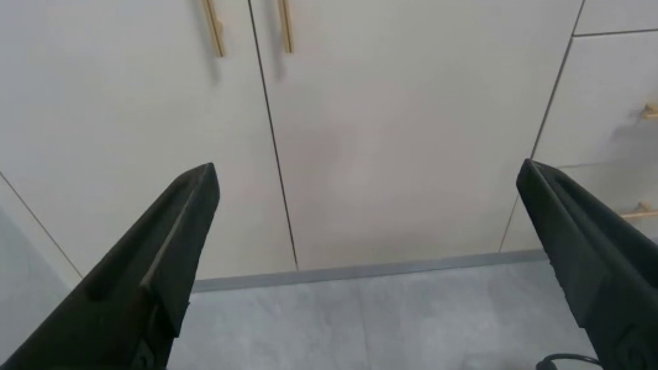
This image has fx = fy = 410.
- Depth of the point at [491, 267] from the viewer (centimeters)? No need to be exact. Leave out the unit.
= 88
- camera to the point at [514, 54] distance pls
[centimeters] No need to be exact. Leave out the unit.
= 52
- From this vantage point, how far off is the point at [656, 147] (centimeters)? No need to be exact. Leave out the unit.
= 65
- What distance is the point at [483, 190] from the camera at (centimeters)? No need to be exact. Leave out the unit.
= 68
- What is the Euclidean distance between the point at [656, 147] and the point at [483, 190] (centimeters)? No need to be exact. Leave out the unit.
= 29
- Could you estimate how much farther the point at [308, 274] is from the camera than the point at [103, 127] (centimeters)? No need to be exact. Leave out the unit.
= 30
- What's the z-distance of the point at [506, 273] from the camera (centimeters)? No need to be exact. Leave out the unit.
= 87
